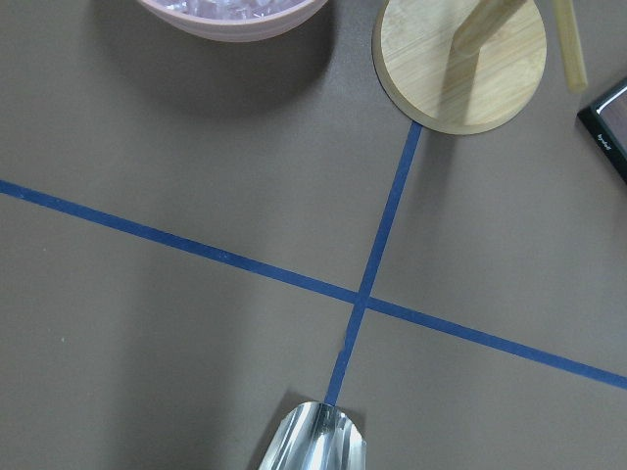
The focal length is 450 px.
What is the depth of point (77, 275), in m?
0.36
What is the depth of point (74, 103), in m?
0.37
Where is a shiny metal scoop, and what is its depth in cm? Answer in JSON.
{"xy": [316, 438], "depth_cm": 35.4}
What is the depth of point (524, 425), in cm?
38.2
